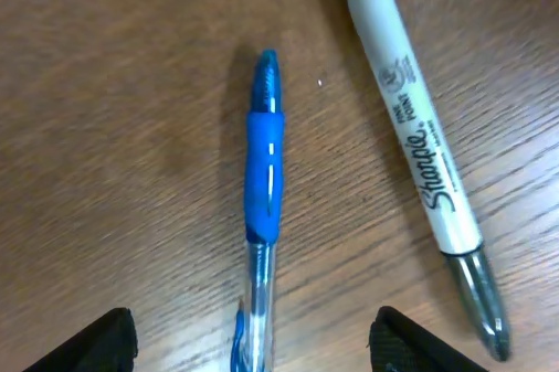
<question>Copying the photo's arrangement of the blue pen at pixel (252, 348) and the grey pen at pixel (465, 250) onto a shelf, which side would the blue pen at pixel (252, 348) occupy, left or right?
1: left
2: right</question>
<answer>1</answer>
<question>Moving the center of a region of interest from the grey pen at pixel (465, 250) over to the blue pen at pixel (252, 348), is the horizontal move to the left or right?
1: left
2: right</question>
<answer>1</answer>
